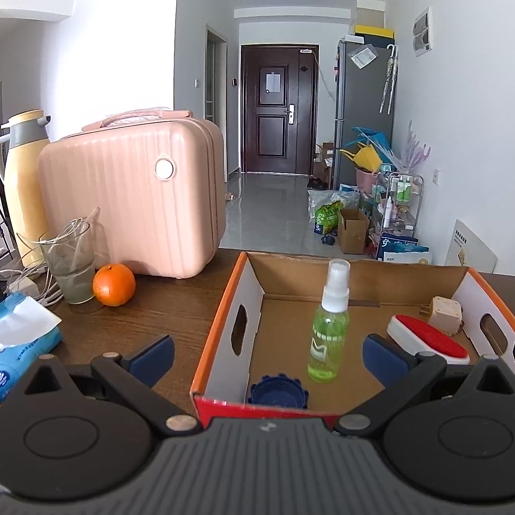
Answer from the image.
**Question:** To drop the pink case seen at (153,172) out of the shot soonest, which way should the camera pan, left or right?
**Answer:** right

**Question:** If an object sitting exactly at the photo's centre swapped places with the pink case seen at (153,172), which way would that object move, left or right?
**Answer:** left

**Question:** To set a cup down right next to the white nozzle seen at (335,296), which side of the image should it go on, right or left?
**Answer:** right

